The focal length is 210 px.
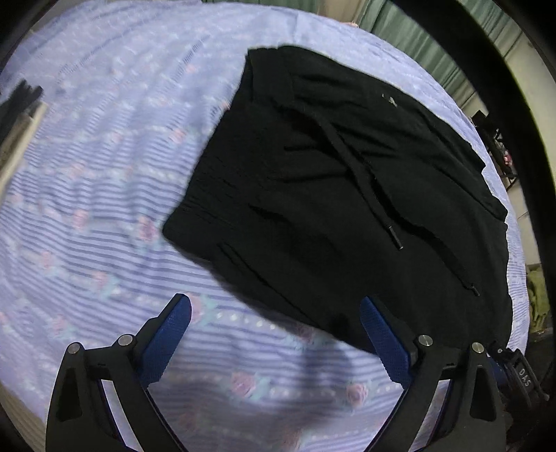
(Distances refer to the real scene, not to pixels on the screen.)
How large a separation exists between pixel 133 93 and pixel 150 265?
23.1 cm

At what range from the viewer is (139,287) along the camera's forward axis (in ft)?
0.391

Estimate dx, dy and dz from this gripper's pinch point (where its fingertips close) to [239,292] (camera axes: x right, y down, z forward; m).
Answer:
(-0.023, 0.002, 0.002)

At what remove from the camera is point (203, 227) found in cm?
13.9

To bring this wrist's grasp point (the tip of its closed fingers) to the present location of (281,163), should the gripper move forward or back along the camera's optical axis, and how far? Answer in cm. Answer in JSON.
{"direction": "forward", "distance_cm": 3.3}

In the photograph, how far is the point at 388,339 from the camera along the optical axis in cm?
7.4

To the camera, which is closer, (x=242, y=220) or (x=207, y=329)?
(x=207, y=329)

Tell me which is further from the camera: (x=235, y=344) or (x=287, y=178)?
(x=287, y=178)

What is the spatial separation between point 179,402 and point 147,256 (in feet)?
0.331

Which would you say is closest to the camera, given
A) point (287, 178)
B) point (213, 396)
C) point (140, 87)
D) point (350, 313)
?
point (213, 396)

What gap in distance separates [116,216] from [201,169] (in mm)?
79

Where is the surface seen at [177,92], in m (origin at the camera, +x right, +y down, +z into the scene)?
(-0.116, -0.167, 0.191)

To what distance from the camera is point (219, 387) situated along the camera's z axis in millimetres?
103

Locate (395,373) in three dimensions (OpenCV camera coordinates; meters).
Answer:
(0.048, 0.056, 0.062)

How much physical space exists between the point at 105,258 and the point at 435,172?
1.112ft

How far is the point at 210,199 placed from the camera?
15.0cm

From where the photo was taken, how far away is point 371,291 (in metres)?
0.134

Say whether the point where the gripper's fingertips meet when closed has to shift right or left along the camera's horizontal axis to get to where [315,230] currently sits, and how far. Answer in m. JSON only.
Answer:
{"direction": "right", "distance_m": 0.027}

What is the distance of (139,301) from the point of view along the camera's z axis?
11.5 centimetres

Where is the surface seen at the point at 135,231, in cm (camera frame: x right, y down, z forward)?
(-10.2, -0.2, 13.1)

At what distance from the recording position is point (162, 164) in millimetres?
153

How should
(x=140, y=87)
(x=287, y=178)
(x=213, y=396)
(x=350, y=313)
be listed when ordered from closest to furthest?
(x=213, y=396), (x=350, y=313), (x=287, y=178), (x=140, y=87)

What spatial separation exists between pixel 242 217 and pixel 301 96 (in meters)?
0.155

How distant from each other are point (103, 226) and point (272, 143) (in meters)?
0.157

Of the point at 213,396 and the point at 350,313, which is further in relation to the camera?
the point at 350,313

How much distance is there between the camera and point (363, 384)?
11.8 cm

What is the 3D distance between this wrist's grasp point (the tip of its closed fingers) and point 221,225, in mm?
56
